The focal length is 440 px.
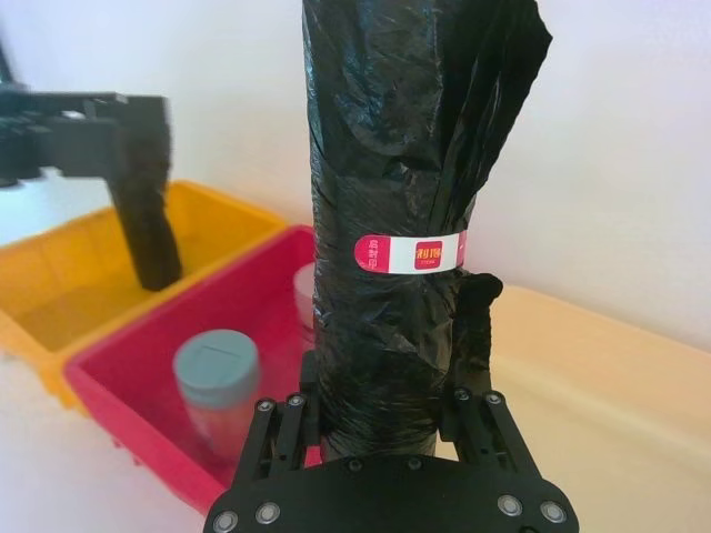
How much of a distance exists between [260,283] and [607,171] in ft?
0.986

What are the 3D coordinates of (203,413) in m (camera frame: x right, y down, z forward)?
(-0.096, 0.092, 0.272)

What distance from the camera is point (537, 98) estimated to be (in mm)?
316

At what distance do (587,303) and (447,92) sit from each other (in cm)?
34.8

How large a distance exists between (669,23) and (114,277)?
0.501 meters

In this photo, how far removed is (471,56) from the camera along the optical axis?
84 mm

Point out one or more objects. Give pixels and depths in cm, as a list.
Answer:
- garbage bag (404, 200): 9.8 cm

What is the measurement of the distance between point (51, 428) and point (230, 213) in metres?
0.264

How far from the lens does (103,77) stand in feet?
1.962

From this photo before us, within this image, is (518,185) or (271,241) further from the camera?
(271,241)

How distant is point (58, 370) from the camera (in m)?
0.289

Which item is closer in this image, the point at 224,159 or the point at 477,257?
the point at 477,257

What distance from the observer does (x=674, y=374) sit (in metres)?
0.319

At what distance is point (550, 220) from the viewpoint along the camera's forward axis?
0.350 metres

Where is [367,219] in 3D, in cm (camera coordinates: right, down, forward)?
(0.2, -1.1, 10.2)

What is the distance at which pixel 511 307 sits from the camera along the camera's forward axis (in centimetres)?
36.1

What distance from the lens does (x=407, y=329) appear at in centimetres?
11.9

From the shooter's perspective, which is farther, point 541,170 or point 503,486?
point 541,170
